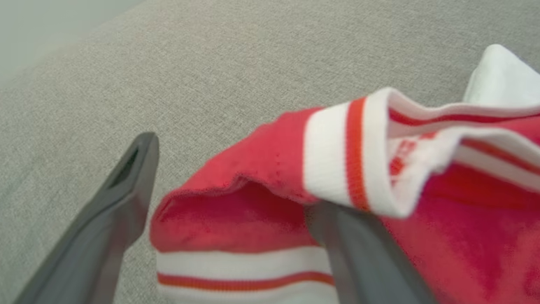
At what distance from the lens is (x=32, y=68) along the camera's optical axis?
365 mm

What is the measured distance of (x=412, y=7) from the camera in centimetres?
30.4

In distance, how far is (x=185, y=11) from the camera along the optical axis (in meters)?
0.38

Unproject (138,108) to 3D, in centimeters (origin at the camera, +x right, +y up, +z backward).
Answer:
(-10.5, 3.4, -26.5)

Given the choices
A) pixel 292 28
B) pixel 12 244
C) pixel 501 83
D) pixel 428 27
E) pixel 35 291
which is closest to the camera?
pixel 35 291

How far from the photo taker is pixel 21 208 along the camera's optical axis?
0.760 feet

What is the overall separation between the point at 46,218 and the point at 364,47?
0.26 meters

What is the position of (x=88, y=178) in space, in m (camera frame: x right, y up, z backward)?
(-0.127, -0.020, -0.229)

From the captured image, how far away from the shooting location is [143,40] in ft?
1.13

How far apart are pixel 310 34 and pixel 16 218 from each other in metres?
0.27

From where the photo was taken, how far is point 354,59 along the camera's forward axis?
10.22 inches

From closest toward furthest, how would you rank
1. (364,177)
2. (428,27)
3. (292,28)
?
(364,177) < (428,27) < (292,28)

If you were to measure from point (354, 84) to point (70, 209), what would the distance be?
0.682ft

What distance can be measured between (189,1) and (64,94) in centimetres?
19.0

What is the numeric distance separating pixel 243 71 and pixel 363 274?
8.66 inches

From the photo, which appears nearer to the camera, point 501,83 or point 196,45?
point 501,83

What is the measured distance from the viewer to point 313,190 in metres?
0.08

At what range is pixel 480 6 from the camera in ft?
0.97

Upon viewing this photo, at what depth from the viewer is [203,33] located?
1.077ft

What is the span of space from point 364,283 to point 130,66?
0.990 ft

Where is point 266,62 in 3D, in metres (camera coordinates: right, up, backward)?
(-0.003, 0.071, -0.274)

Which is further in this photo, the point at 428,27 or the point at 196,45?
the point at 196,45

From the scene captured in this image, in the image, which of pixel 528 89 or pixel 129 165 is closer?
pixel 129 165
